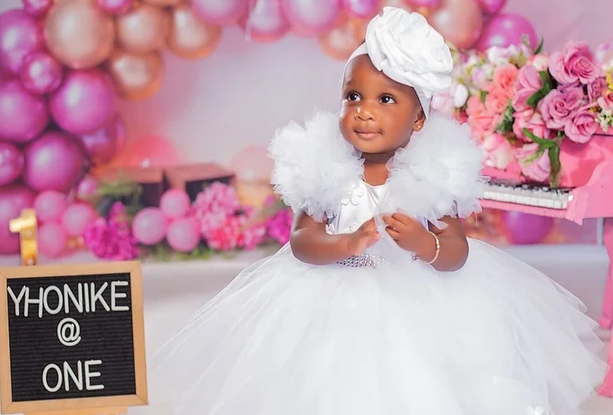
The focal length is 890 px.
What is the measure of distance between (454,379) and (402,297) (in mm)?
261

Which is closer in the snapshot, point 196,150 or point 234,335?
point 234,335

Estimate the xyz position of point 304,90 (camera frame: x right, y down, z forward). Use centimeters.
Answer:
(-1, -86, 657)

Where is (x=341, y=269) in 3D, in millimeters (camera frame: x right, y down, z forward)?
(102, 178, 2571)

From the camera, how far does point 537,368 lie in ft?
8.33

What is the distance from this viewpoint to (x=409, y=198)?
2.50 meters

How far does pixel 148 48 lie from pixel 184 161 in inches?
33.4

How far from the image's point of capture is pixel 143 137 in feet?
21.3

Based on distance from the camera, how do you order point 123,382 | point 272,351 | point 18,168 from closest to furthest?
point 272,351, point 123,382, point 18,168

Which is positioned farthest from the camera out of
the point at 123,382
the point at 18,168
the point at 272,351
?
the point at 18,168

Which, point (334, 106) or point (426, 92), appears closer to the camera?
point (426, 92)

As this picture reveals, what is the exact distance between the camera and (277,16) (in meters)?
6.37

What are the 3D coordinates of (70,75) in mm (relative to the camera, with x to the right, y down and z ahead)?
(-1625, -905, 6174)

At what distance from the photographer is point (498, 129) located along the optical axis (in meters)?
3.76

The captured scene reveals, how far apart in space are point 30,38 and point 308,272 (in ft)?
13.9

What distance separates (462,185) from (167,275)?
3.78 metres

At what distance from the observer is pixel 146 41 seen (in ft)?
20.4

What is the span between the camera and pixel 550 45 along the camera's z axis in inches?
261

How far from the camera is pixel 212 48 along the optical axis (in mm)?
6448

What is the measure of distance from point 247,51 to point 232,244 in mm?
1401

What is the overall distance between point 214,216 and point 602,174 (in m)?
3.59

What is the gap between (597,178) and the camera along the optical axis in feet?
10.7

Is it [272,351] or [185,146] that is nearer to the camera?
[272,351]
